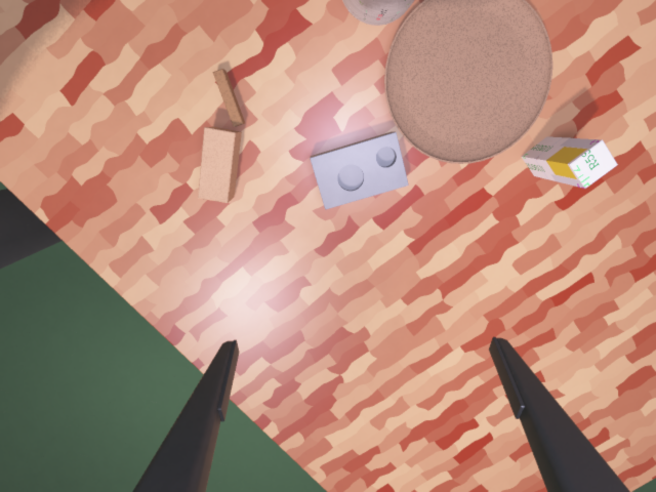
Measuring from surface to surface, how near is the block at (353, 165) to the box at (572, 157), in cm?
13 centimeters.
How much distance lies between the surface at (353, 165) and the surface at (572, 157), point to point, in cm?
20 centimeters.
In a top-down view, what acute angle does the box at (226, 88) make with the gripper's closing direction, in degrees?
73°.
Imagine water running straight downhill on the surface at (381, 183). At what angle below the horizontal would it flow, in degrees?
0°.
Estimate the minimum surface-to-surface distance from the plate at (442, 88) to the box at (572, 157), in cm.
2 centimeters.
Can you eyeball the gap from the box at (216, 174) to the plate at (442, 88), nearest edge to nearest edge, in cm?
15 centimeters.
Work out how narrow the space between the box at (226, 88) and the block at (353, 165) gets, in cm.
7 centimeters.
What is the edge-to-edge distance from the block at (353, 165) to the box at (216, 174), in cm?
7 centimeters.
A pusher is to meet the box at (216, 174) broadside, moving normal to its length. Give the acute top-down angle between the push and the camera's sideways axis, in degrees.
14°.
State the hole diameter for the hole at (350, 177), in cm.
3 centimeters.
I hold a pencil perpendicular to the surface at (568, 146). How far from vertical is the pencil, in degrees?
90°.
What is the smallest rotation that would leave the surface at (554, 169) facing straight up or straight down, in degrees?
90°.
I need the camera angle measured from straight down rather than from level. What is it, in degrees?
16°.
